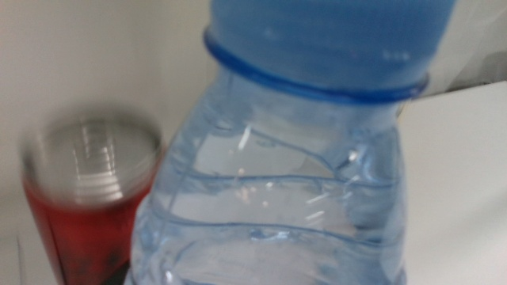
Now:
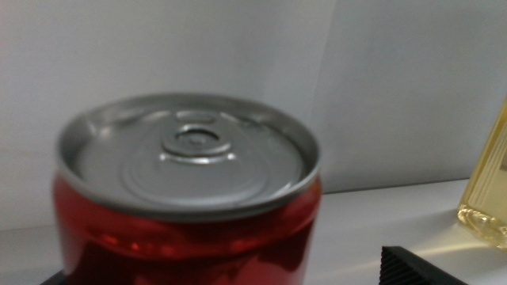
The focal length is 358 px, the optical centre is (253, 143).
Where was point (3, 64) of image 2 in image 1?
out of view
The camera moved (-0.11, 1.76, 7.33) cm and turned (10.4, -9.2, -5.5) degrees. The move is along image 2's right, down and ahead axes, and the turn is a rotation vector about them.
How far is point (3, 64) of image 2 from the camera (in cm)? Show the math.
In image 1: out of view, so can't triangulate
Estimated depth: about 18.7 cm
